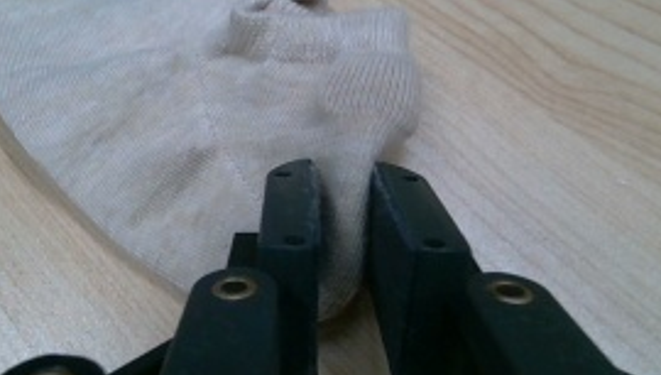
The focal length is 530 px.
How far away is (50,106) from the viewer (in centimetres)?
11.4

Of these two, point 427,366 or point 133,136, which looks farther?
point 133,136

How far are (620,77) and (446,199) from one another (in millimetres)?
58

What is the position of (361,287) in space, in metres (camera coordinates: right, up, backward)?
(0.005, -0.018, -0.095)

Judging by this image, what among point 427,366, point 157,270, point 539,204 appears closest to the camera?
point 427,366

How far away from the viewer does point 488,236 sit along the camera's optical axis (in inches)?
4.52

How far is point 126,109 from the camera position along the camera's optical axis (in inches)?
4.36

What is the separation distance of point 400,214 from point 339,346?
0.120 ft

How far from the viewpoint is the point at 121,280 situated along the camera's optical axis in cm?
10.6

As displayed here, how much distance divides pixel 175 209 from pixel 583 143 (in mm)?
93

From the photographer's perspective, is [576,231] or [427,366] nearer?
[427,366]

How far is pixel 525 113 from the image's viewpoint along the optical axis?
13.1cm

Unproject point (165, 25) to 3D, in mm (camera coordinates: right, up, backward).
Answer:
(-41, 40, -130)

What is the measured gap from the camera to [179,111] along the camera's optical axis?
109mm

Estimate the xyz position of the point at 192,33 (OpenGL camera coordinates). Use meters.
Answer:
(-0.034, 0.037, -0.127)

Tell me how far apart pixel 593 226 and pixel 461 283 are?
0.059 m

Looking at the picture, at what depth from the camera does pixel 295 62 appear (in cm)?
11.4

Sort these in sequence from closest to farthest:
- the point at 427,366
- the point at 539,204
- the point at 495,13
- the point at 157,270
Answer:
1. the point at 427,366
2. the point at 157,270
3. the point at 539,204
4. the point at 495,13

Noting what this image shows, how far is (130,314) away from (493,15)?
119 millimetres

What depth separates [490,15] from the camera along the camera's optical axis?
0.482 ft

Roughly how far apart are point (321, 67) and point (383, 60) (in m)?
0.013

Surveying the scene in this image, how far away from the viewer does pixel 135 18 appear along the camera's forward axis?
0.132 meters

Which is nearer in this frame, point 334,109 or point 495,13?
point 334,109
